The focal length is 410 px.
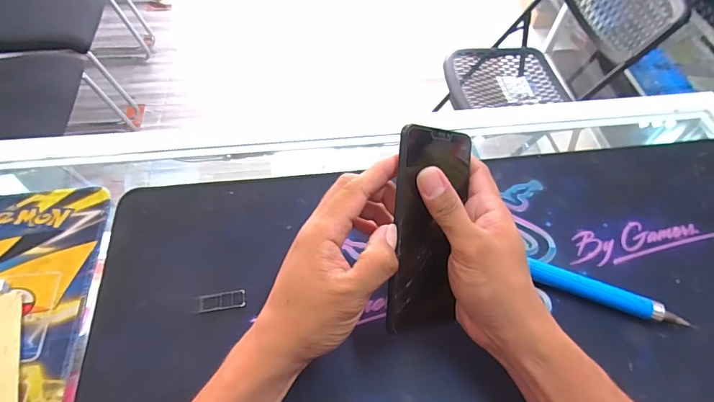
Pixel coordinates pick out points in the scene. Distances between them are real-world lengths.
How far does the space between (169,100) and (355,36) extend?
1.11m

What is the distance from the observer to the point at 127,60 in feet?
6.79

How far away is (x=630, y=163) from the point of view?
0.46 metres

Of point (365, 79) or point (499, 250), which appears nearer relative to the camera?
point (499, 250)

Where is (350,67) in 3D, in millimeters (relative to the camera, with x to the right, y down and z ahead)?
(-37, -732, 2238)

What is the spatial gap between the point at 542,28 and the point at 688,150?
1593mm

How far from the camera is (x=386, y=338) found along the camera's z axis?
340 millimetres

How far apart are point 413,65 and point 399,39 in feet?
0.98

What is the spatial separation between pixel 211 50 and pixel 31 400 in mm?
2229

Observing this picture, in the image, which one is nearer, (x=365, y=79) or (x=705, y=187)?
(x=705, y=187)

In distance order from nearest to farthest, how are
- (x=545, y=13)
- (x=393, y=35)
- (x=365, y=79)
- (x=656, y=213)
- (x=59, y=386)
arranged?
(x=59, y=386) → (x=656, y=213) → (x=545, y=13) → (x=365, y=79) → (x=393, y=35)

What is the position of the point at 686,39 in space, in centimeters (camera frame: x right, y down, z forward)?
(110.9, -54.2, 137.5)

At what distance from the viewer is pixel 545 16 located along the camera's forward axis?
184.2 cm

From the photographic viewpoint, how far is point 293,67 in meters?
2.20

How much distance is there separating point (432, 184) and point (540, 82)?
1476mm

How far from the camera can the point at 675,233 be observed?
412 millimetres

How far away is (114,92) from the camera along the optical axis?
1711 mm

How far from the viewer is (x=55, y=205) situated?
1.328 feet

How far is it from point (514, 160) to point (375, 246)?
0.26 metres

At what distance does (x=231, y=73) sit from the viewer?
2.14 meters

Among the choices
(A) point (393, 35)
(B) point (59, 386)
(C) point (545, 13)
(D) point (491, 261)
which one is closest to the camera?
(D) point (491, 261)

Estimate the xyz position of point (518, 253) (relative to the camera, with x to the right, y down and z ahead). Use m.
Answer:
(0.114, 0.037, 0.289)

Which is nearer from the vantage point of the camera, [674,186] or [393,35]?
[674,186]
